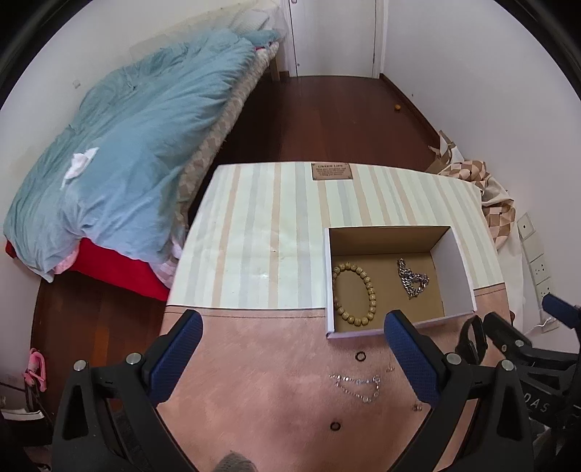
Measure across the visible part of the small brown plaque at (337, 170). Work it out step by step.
Physical size ≈ 7.4 cm
Edges: (312, 171), (351, 170)
Apparent size = sqrt((351 - 312)^2 + (171 - 170)^2) = 39 px
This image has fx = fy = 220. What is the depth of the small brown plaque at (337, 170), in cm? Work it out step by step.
Distance from the camera = focal length * physical size / apparent size = 220 * 7.4 / 39 = 41.7 cm
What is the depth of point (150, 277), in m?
0.44
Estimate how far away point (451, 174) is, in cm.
62.5
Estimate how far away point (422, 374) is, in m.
0.07
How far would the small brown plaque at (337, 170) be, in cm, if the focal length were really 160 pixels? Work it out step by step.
Distance from the camera = focal length * physical size / apparent size = 160 * 7.4 / 39 = 30.4 cm
